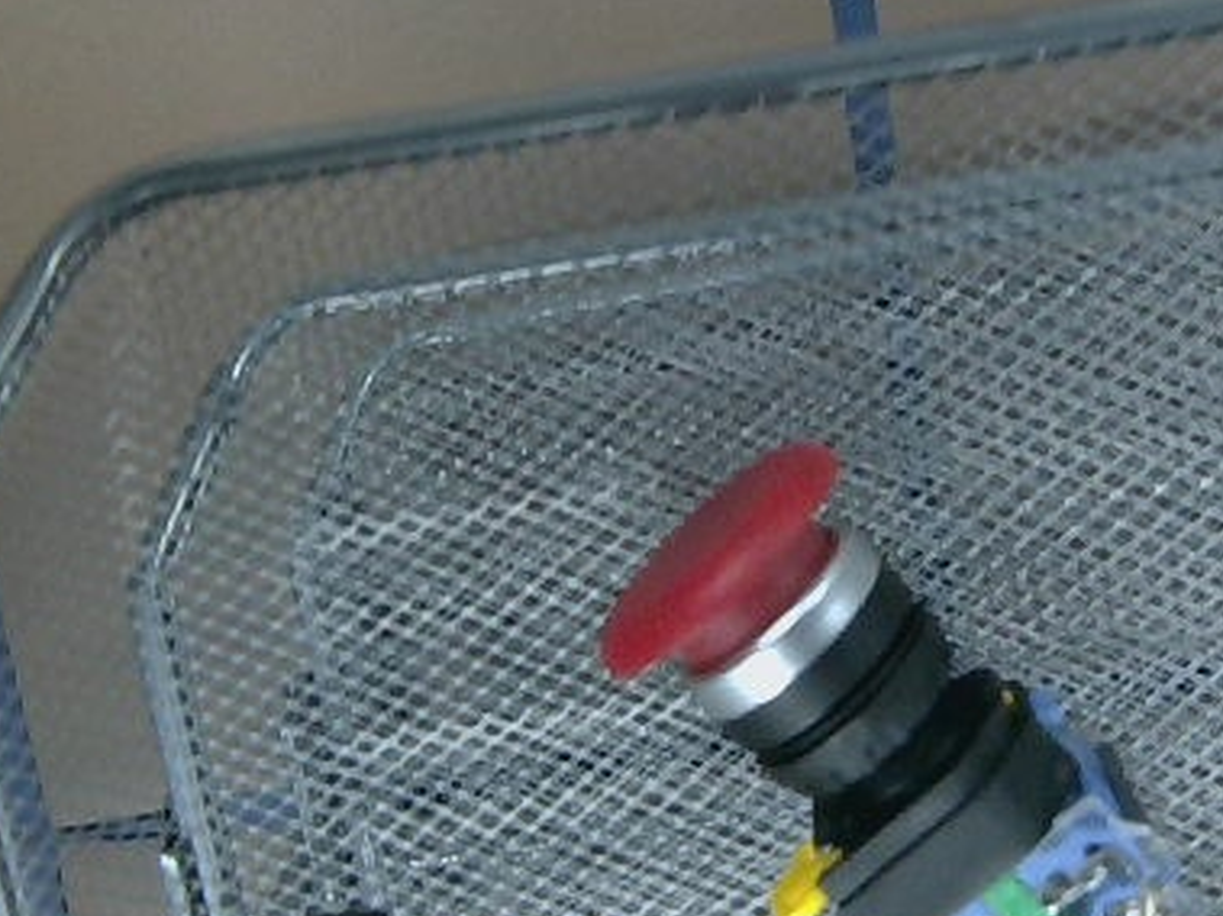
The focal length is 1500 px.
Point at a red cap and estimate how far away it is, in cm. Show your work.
Position in the image: (737, 566)
Endpoints: (622, 679), (837, 464)
Apparent span = sqrt((837 - 622)^2 + (679 - 464)^2) = 304 px
Real span: about 4.7 cm
Depth = focal length * real span / apparent span = 1500 * 4.7 / 304 = 23.2 cm
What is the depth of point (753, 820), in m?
0.311
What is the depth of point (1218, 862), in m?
0.325
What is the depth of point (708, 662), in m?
0.228
